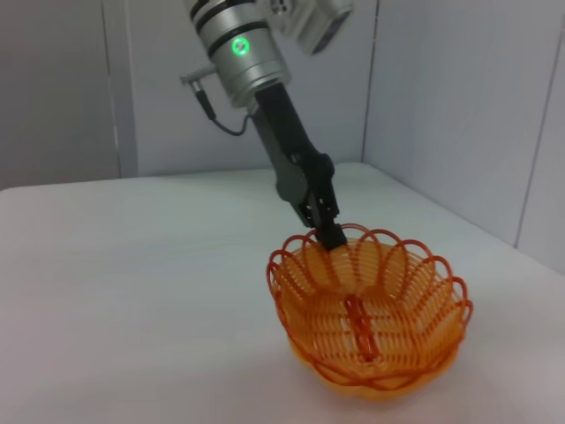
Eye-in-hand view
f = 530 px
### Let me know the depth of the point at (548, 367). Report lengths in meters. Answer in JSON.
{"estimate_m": 0.431}

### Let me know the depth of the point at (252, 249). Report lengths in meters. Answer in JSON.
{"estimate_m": 0.632}

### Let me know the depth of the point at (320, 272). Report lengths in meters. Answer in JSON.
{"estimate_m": 0.489}

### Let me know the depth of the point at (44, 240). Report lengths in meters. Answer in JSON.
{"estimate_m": 0.641}

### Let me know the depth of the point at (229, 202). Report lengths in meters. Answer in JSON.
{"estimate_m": 0.784}

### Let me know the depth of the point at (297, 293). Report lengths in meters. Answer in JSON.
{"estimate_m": 0.472}

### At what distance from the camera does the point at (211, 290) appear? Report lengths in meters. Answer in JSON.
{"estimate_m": 0.538}

